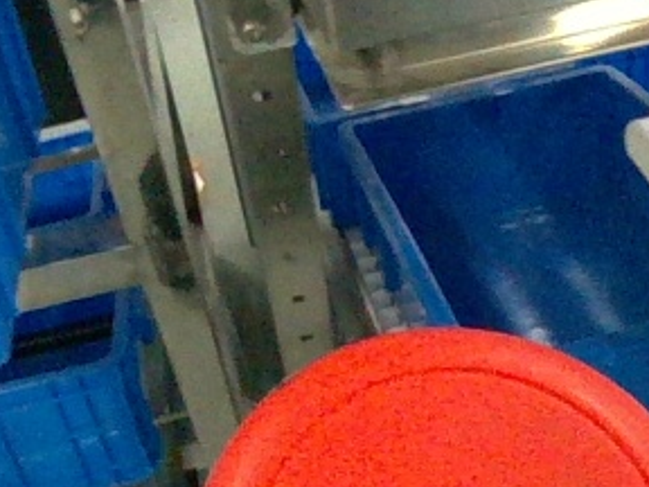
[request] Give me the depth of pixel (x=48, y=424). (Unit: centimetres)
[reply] 87.9
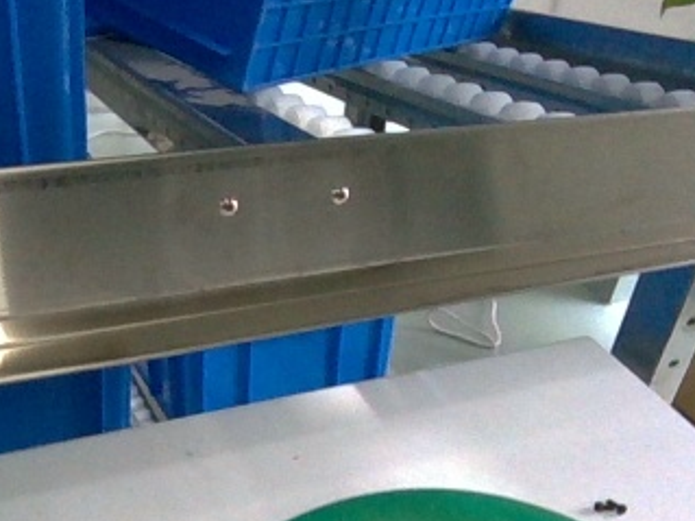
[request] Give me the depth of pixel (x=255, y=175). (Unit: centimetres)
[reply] 40.4
